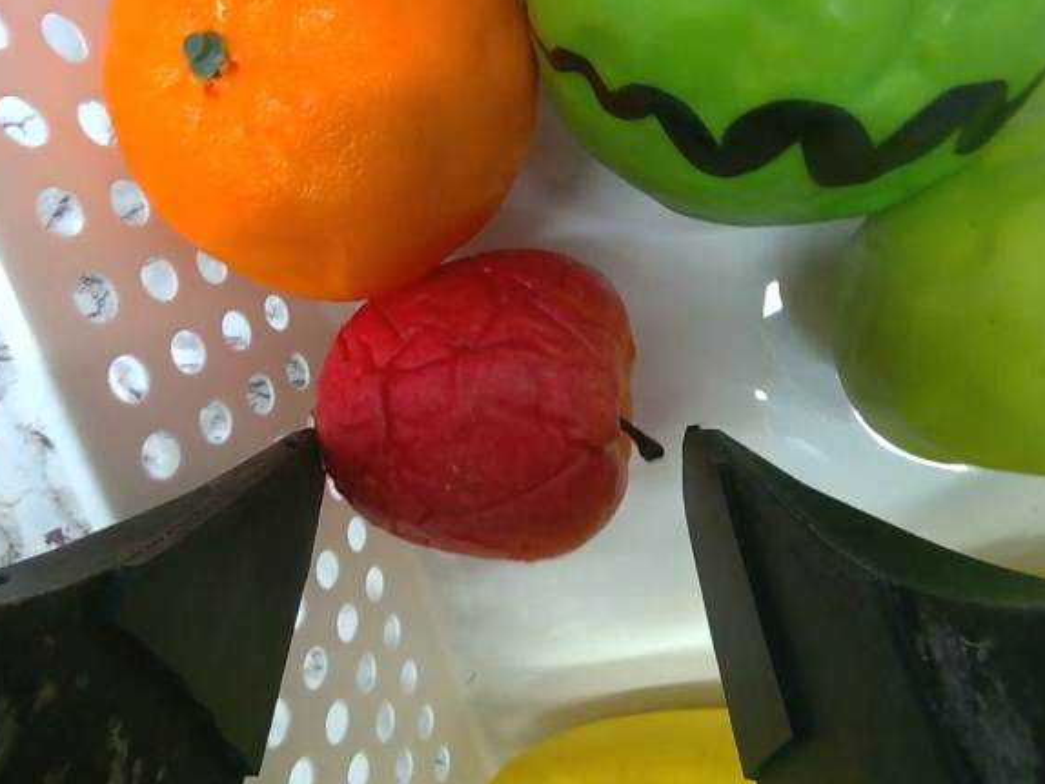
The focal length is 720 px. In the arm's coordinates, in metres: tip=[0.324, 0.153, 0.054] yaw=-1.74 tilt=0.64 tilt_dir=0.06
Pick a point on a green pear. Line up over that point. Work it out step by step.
Green pear: pixel (974, 302)
Where the gripper would land: (505, 447)
Offset right in the image ≈ 0.078 m
Offset up in the image ≈ 0.036 m
Image right, in the arm's axes = (cos(yaw), sin(yaw)) = (cos(-1.74), sin(-1.74)) = (-0.168, -0.986)
Image up, in the arm's axes = (-sin(yaw), cos(yaw)) = (0.986, -0.168)
Move = offset right × image right + offset up × image up = 0.078 × (-0.168, -0.986) + 0.036 × (0.986, -0.168) = (0.022, -0.083) m
Target = tip + move = (0.324, 0.153) + (0.022, -0.083) = (0.346, 0.070) m
Length of the move = √(0.022² + (-0.083)²) = 0.086 m
Already lined up (within 0.02 m)? 0.086 ≥ 0.02, so no
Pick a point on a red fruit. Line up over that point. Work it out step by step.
Red fruit: pixel (474, 390)
Where the gripper would land: (505, 447)
Offset right in the image ≈ 0.000 m
Offset up in the image ≈ 0.019 m
Image right, in the arm's axes = (cos(yaw), sin(yaw)) = (cos(-1.74), sin(-1.74)) = (-0.168, -0.986)
Image up, in the arm's axes = (-sin(yaw), cos(yaw)) = (0.986, -0.168)
Move = offset right × image right + offset up × image up = 0.000 × (-0.168, -0.986) + 0.019 × (0.986, -0.168) = (0.019, -0.003) m
Target = tip + move = (0.324, 0.153) + (0.019, -0.003) = (0.343, 0.150) m
Length of the move = √(0.019² + (-0.003)²) = 0.019 m
Already lined up (within 0.02 m)? 0.019 < 0.02, so yes
